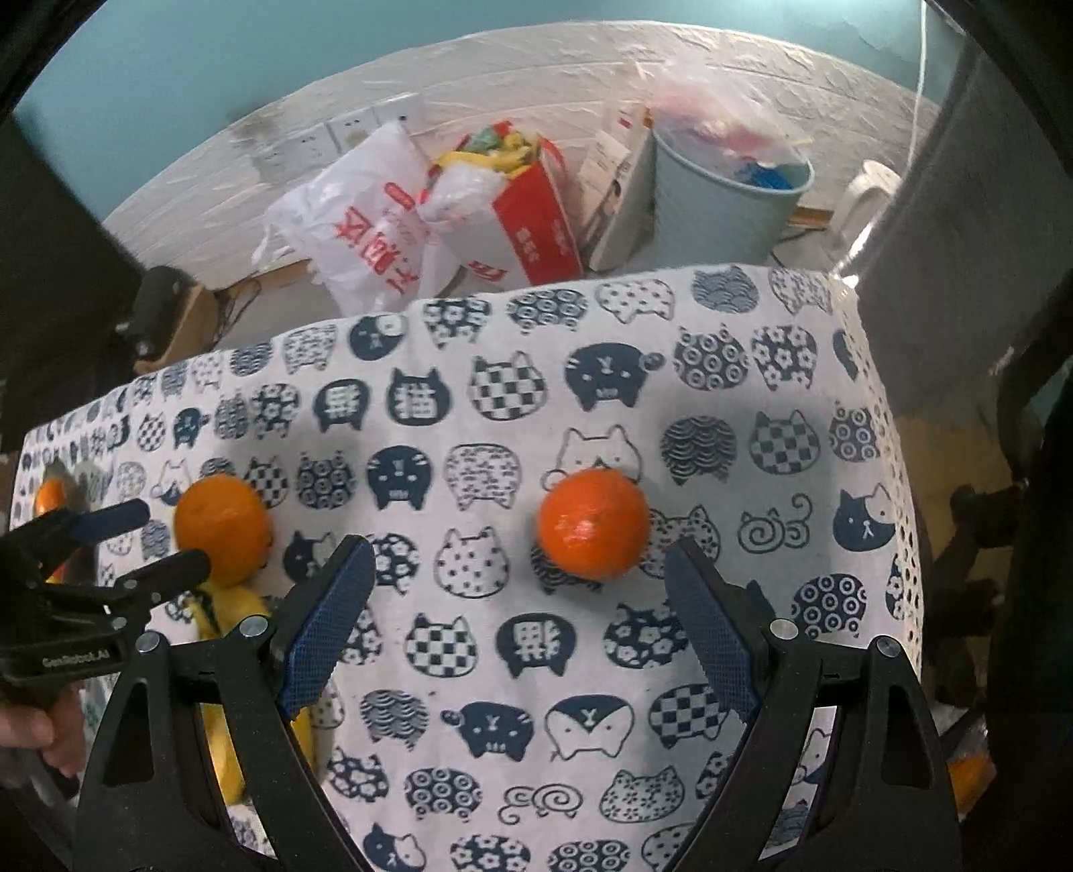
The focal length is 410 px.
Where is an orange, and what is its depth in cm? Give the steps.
Pixel: (594, 516)
Endpoints: (593, 468), (593, 580)
Size in pixels = 580 - 468 = 112 px
Physical size ≈ 4.6 cm
Distance = focal length × physical size / size in pixels = 410 × 4.6 / 112 = 16.8 cm
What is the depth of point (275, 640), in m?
0.065
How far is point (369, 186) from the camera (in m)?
0.521
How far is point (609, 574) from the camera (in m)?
0.160
